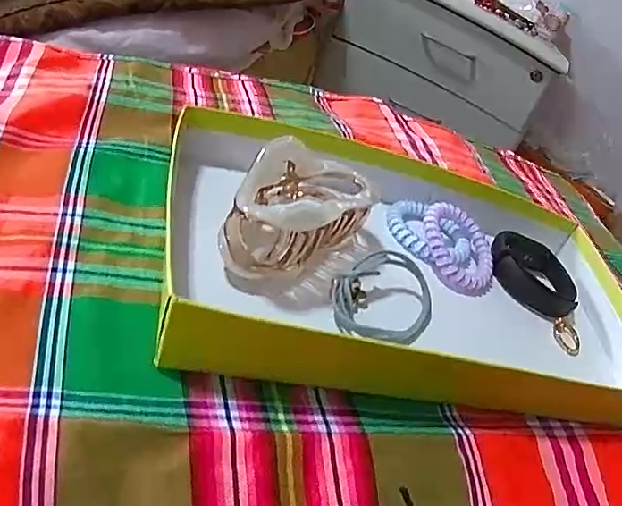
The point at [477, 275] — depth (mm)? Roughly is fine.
298 millimetres
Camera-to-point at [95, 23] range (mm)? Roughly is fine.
485 millimetres
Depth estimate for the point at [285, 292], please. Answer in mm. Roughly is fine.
236 millimetres
